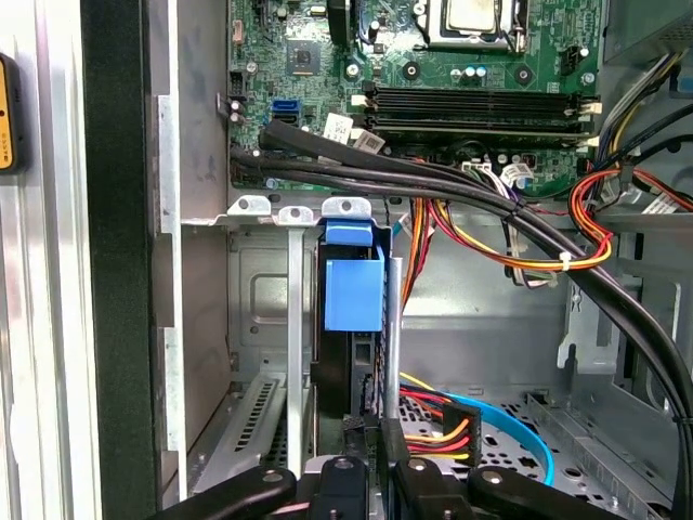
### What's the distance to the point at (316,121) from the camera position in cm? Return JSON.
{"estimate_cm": 28.3}

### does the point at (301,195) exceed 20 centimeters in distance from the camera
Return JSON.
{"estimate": true}

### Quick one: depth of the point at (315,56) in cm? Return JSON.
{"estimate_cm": 27.9}

